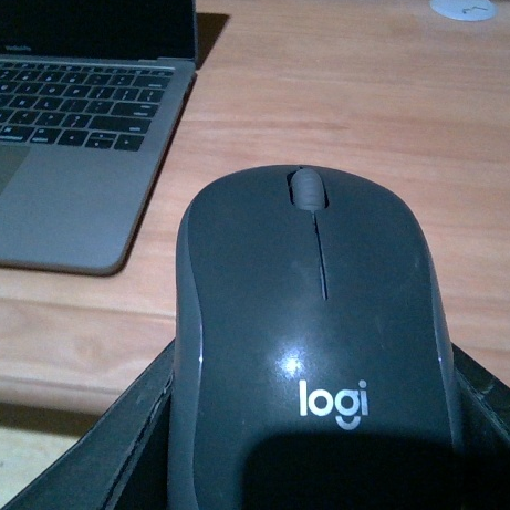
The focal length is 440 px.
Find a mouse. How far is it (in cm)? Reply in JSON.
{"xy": [313, 312], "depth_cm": 7.9}
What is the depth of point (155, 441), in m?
0.072
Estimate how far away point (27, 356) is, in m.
0.200
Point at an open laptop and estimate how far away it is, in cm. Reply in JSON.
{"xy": [38, 145], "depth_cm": 28.0}
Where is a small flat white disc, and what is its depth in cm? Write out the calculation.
Location: (462, 6)
Edges: (430, 7), (496, 7)
Span in pixels = 496 - 430 = 66 px
True span ≈ 6.8 cm
Distance from the camera = focal length × true span / span in pixels = 440 × 6.8 / 66 = 45.3 cm
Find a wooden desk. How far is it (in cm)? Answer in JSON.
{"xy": [468, 167], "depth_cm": 28.4}
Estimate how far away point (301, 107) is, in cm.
32.6
